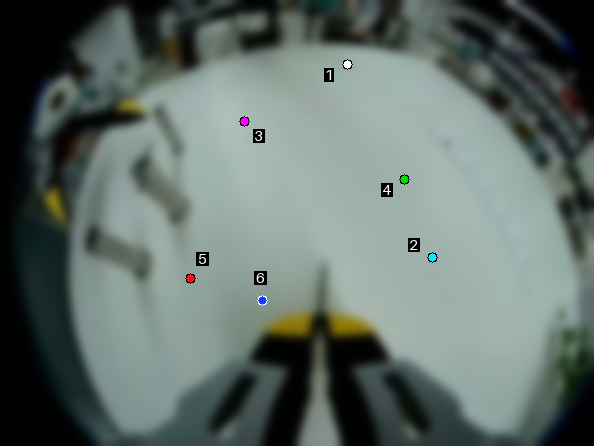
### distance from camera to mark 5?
129 mm from the camera.

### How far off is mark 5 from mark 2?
Close to 203 mm.

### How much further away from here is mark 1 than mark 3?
Just about 110 mm.

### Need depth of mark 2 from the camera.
Roughly 147 mm from the viewpoint.

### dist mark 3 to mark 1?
About 300 mm apart.

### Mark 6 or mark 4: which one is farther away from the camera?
The more distant is mark 4.

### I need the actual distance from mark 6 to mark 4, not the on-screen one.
Around 172 mm.

